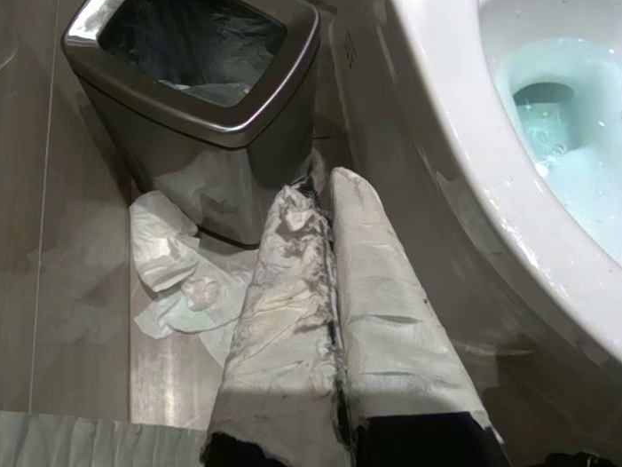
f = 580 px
[request] Does the camera see point (198,320) from a shorter distance than the bowl near (461,103)? (Y/N)
[reply] N.
[request] Work out which of point (607,341) and point (94,175) is closer to the camera.
[reply] Point (607,341).
[request] How far is the bowl near (461,103) to point (536,395)? Measure in meters. Roughly is fine.
[reply] 0.48 m.
[request] Given 1 m, is point (248,165) nearer the camera than that? (Y/N)
[reply] Y.
[request] Of point (492,262) and point (536,395), which sits deeper in the scene?
[reply] Point (536,395).
[request] Based on this photo, what's the distance between point (607,341) and point (198,320)? Measure in meters. Roughly is fine.
[reply] 0.49 m.
[request] What's the range from the camera to point (27,438)? Measure in meters. Roughly is fine.
[reply] 0.23 m.
[request] Please give distance of point (94,175) from point (492,262). Measure in meters. Roughly is fine.
[reply] 0.46 m.
